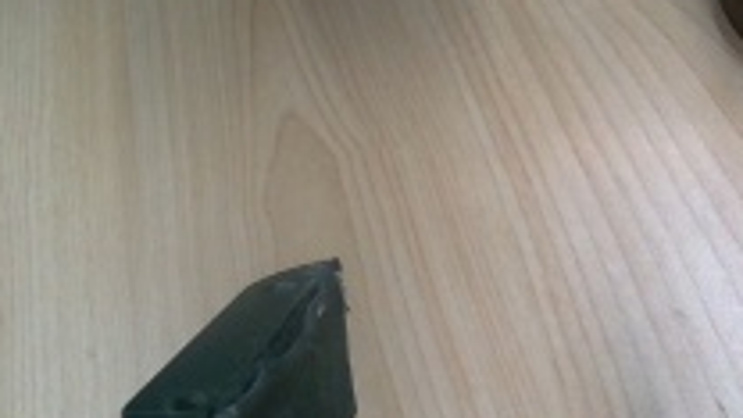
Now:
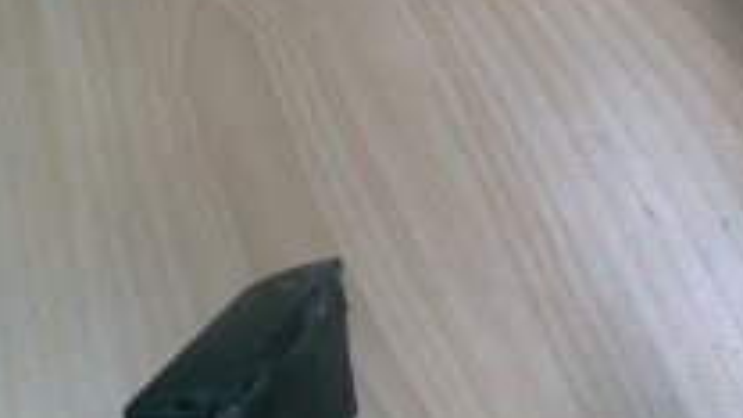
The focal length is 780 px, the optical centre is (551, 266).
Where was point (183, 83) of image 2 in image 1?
[264, 204]
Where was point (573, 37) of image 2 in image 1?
[657, 199]
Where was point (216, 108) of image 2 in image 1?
[293, 236]
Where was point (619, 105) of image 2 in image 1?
[699, 282]
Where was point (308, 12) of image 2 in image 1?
[393, 140]
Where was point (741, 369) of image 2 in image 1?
out of view
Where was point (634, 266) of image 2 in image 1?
out of view
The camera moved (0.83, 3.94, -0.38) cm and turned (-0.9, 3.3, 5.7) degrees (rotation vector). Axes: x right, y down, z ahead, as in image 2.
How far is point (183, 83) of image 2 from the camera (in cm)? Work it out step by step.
Same point in image 1: (264, 204)
Lens distortion: small
With the camera's turn undone = (264, 204) rotated by (0.9, -3.3, -5.7) degrees = (206, 222)
Shift in y = 222 − 83 = 139 px
Pixels from centre = 222 − 266 = -44 px
Depth = (focal length × move down − pixels from centre × move ahead) / shift = (780 × 3.94 − (-44) × (-0.38)) / 139 = (3073.2 − 16.72) / 139 = 3056.48 / 139 = 22.0 cm
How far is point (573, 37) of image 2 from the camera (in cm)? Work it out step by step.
Same point in image 1: (657, 199)
Lens distortion: small
With the camera's turn undone = (657, 199) rotated by (0.9, -3.3, -5.7) degrees = (604, 179)
Shift in y = 179 − 37 = 142 px
Pixels from centre = 179 − 266 = -87 px
Depth = (focal length × move down − pixels from centre × move ahead) / shift = (780 × 3.94 − (-87) × (-0.38)) / 142 = (3073.2 − 33.06) / 142 = 3040.14 / 142 = 21.4 cm
